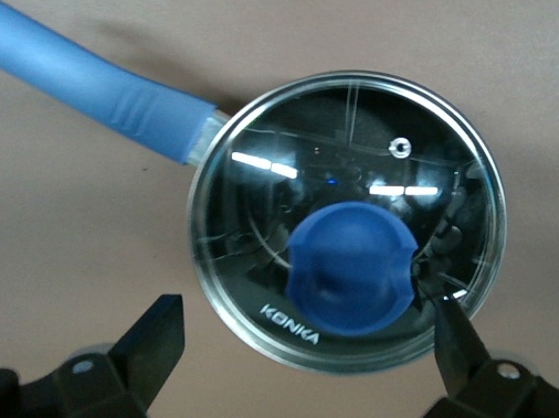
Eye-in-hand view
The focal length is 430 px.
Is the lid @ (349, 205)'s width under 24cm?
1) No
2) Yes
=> 2) Yes
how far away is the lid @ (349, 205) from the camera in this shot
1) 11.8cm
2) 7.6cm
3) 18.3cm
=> 3) 18.3cm
